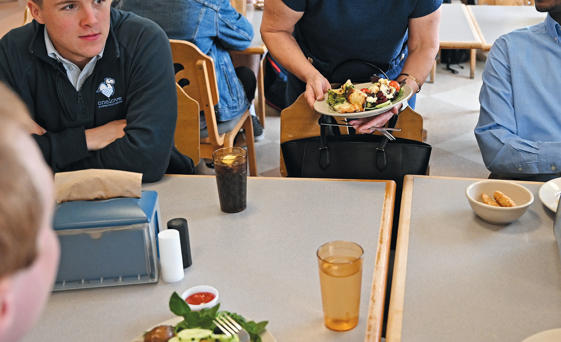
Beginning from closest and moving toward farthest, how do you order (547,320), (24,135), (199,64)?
(24,135) → (547,320) → (199,64)

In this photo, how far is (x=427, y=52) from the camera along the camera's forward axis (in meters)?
2.00

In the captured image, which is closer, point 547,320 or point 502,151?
point 547,320

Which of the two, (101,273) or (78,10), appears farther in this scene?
(78,10)

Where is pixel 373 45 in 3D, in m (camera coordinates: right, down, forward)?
(0.29, -0.38, 2.00)

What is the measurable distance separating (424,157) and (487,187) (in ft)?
0.64

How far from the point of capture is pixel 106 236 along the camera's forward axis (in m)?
1.20

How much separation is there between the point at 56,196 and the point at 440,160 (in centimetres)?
246

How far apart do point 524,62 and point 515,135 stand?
0.23 metres

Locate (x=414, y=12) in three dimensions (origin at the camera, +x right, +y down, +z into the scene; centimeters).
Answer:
(41, -48, 197)

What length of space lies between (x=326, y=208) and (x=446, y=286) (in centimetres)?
37

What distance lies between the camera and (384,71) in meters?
2.06

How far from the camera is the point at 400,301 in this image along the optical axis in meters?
1.13

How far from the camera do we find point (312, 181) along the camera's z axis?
5.23 ft

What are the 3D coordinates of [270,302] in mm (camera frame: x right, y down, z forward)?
(-14, 222, 1156)

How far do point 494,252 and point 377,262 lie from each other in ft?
0.76

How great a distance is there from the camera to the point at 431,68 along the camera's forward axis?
1.99 meters

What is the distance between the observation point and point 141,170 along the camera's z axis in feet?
5.55

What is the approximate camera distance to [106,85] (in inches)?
70.3

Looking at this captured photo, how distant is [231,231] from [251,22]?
90.1 inches

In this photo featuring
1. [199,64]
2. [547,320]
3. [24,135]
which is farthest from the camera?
[199,64]

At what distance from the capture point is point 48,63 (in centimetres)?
174

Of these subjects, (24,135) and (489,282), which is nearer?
(24,135)
